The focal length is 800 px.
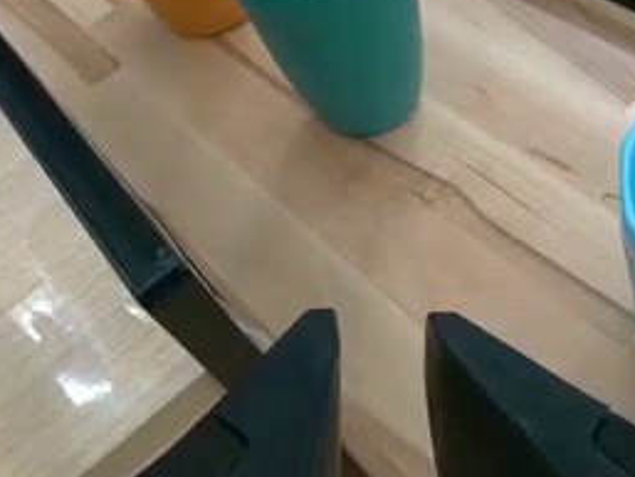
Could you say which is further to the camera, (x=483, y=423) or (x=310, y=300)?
(x=310, y=300)

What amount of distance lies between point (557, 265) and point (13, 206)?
20.6 centimetres

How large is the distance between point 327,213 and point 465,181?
0.06 meters

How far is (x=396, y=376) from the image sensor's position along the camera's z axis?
1.036 ft

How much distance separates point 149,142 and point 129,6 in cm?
12.3

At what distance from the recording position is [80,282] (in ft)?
0.63

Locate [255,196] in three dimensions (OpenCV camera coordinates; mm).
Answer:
(-29, -20, 386)

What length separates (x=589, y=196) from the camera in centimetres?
33.2

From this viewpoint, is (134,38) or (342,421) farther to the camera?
(134,38)

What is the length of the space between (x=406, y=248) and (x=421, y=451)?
88 millimetres

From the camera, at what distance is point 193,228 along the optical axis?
0.39 metres

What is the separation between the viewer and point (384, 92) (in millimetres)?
358

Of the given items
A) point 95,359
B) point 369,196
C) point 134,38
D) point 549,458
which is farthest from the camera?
point 134,38

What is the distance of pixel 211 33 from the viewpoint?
0.46 meters

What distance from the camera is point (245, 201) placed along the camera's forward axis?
387 mm

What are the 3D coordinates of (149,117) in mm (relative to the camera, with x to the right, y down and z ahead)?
(-91, -66, 438)

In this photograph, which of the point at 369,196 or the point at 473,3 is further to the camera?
the point at 473,3

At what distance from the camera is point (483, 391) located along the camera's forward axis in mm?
85

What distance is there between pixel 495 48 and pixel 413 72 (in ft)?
0.18

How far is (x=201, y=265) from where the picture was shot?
37.3 cm

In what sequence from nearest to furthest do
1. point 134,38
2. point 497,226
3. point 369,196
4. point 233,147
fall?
1. point 497,226
2. point 369,196
3. point 233,147
4. point 134,38

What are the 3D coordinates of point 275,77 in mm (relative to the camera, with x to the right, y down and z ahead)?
(-22, -86, 426)

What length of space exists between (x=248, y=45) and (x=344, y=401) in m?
0.22
